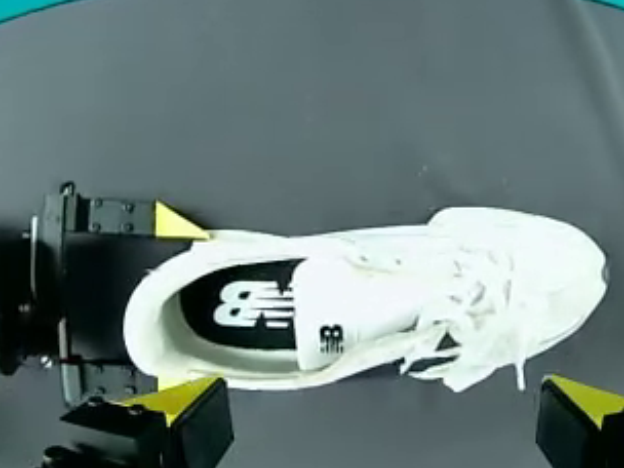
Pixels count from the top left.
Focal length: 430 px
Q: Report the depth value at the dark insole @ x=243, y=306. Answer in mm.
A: 252 mm from the camera.
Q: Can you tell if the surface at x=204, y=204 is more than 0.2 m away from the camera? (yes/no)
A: Yes
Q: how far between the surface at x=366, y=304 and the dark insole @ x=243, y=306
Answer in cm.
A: 8.6 cm or so.
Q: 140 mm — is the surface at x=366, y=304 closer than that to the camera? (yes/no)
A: No
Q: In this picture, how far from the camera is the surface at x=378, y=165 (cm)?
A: About 28.8 cm from the camera.
